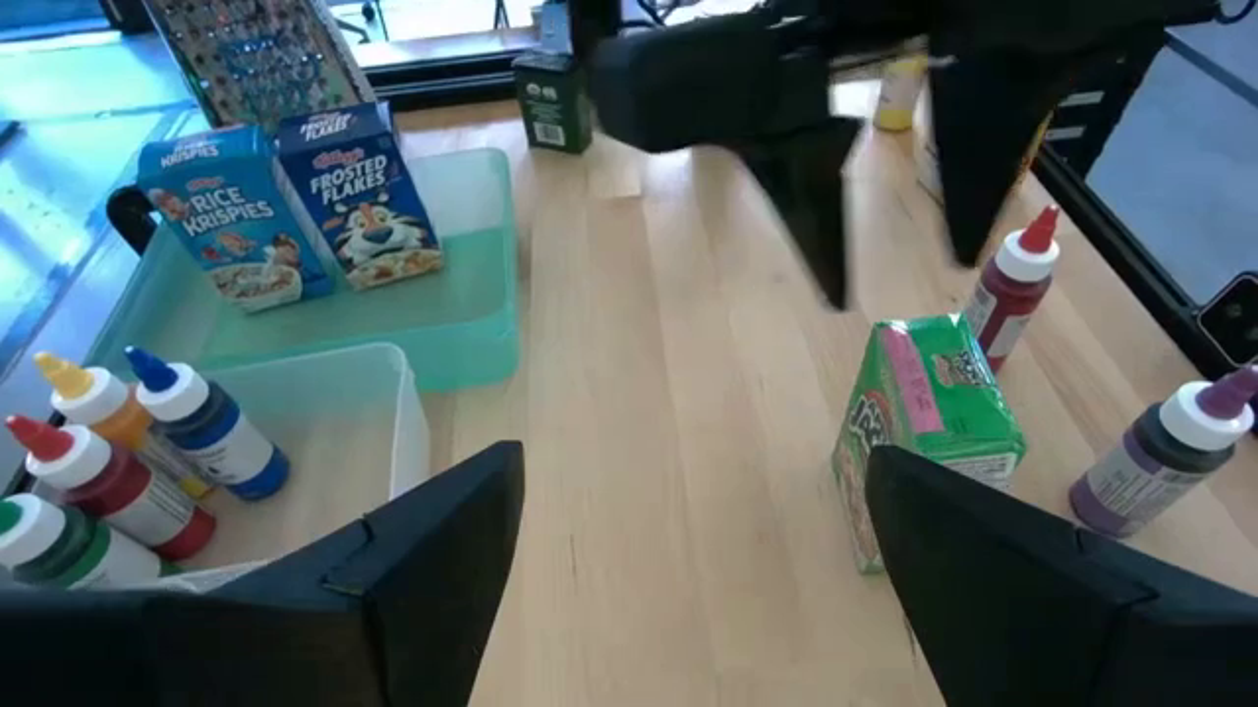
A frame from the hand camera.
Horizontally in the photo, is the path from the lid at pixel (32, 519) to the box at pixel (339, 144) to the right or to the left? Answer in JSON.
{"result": "right"}

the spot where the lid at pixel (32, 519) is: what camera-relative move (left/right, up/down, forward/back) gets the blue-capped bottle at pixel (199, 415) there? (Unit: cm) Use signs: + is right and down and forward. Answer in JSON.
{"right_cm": -4.0, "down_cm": 4.1, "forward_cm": -4.7}

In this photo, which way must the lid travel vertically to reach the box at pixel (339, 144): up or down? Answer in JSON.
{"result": "up"}

